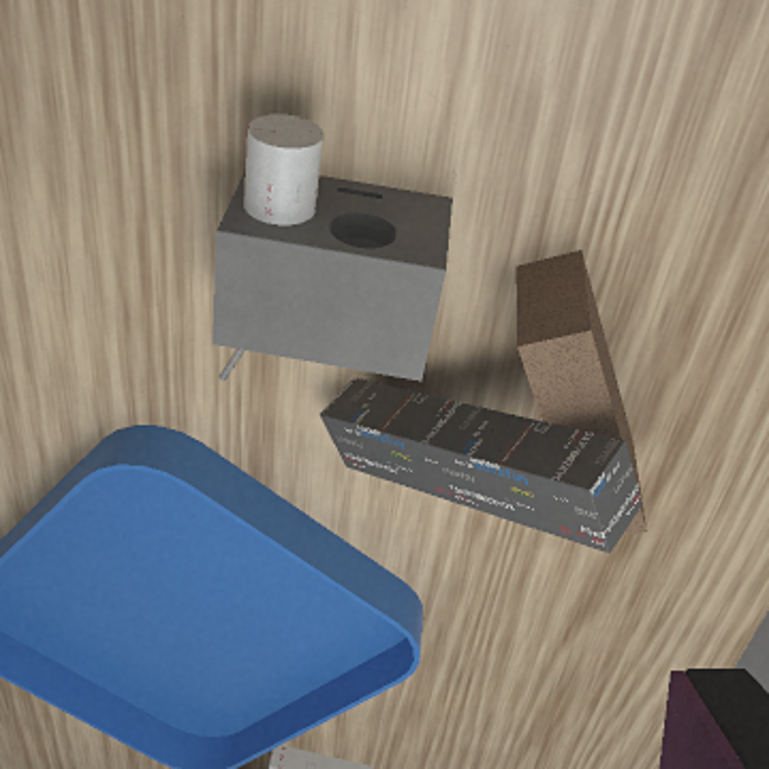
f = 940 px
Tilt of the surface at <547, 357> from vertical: 90 deg
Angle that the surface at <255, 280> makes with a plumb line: 90 deg
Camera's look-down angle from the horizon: 51 deg
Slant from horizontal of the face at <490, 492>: 33 deg
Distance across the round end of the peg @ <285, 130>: 3.3 centimetres
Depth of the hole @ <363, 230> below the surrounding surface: 1.3 centimetres
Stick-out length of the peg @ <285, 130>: 3.8 centimetres
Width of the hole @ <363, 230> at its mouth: 3.1 centimetres
